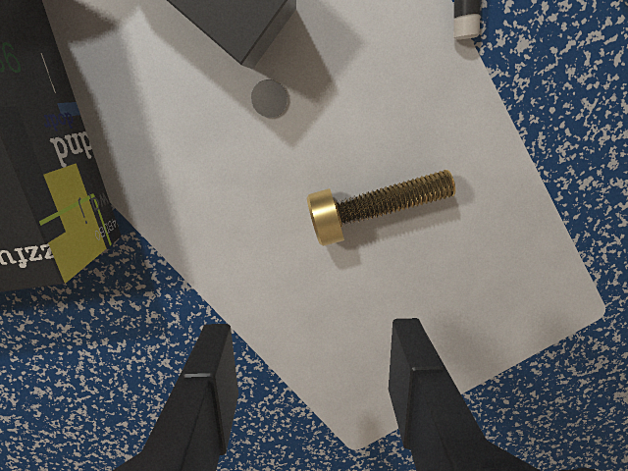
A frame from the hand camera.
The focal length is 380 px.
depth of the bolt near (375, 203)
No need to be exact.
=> 8 inches.
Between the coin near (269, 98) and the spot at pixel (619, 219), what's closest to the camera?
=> The coin near (269, 98).
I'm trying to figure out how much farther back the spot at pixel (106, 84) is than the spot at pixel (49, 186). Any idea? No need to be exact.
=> 1 inch.
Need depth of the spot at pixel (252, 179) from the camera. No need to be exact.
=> 9 inches.
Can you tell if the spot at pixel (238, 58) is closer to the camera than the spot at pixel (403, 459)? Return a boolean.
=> True
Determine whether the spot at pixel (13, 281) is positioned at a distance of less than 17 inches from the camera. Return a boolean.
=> True
